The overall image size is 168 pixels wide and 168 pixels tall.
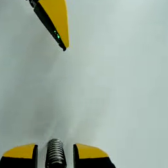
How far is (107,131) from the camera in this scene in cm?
15.2

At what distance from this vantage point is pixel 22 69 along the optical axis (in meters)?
0.140

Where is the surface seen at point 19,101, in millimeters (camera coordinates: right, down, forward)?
(-69, 19, 134)

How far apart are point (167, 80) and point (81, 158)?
7.01 inches

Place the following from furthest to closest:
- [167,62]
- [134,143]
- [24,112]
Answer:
[167,62] → [134,143] → [24,112]

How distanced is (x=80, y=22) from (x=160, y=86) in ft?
0.473

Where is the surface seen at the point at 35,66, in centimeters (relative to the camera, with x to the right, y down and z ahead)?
(-5.3, -2.0, 14.4)

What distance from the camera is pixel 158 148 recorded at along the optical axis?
0.167m

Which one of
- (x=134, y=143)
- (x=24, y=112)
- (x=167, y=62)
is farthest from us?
(x=167, y=62)

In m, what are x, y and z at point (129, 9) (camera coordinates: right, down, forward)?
(0.081, -0.121, 0.193)

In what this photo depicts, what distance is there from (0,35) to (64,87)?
104 mm

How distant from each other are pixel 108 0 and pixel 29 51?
0.148 metres

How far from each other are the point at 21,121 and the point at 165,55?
0.233 m

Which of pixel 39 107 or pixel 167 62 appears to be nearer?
pixel 39 107

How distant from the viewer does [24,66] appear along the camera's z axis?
0.141 metres

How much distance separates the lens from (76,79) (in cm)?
15.3

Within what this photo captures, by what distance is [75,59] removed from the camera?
15.6 cm

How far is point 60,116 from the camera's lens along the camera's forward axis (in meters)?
0.142

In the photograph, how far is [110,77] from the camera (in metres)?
0.163

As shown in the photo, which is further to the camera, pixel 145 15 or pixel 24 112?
pixel 145 15

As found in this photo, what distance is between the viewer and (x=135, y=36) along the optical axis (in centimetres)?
18.5

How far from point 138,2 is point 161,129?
0.699 feet
